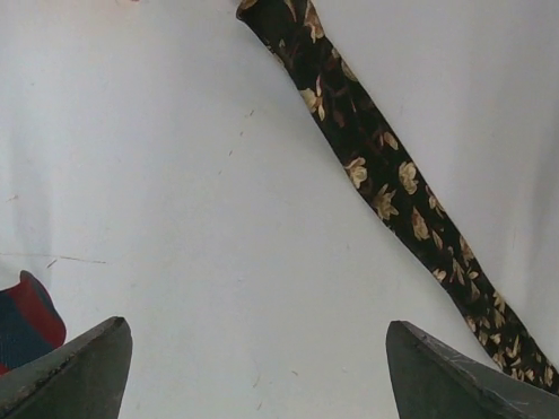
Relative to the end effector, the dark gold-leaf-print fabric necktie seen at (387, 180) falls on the right.
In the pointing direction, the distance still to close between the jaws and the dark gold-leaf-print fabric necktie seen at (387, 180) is 22.3 centimeters.
